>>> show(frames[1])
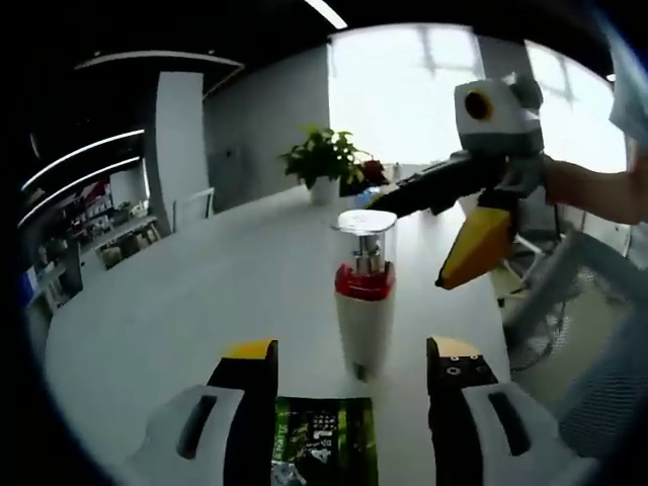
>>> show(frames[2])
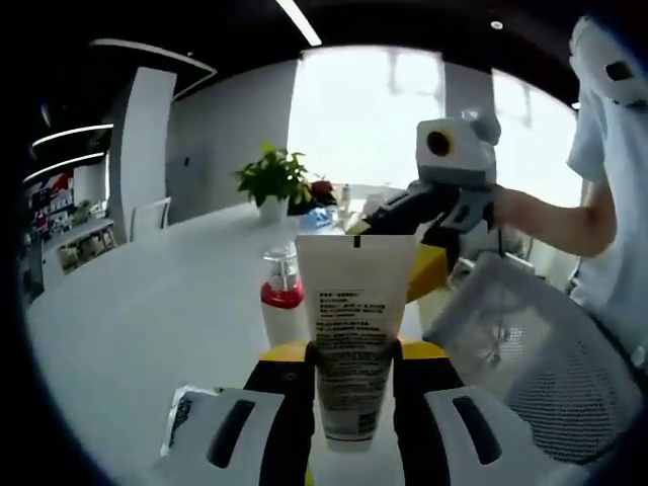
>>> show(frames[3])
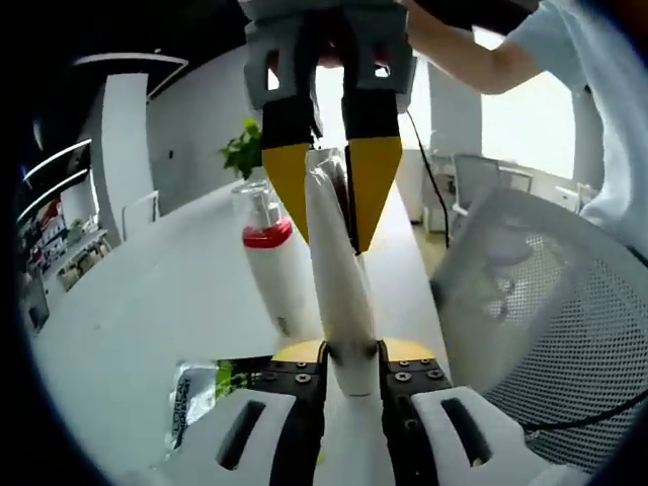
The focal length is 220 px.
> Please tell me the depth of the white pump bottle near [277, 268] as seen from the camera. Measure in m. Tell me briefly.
The white pump bottle near [277, 268] sits about 0.16 m away.
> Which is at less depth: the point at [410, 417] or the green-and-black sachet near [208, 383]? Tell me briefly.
That's the point at [410, 417].
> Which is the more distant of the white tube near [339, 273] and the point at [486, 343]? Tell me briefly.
The point at [486, 343] is more distant.
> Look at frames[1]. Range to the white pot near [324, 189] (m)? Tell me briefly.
I'd say 0.88 m.
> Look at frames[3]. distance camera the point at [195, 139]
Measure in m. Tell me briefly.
Around 1.89 m.
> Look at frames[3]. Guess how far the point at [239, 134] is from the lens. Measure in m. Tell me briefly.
Around 1.92 m.
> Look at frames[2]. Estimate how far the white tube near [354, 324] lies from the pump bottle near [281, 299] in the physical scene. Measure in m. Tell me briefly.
Around 0.10 m.
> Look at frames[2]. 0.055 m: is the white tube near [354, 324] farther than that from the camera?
Yes
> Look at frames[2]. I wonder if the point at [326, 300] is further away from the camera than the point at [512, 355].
No
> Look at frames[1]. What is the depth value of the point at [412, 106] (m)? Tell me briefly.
Close to 1.73 m.
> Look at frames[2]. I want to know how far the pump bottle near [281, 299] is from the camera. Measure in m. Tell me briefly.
Roughly 0.17 m.
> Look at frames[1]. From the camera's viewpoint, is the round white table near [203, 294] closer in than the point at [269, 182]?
Yes
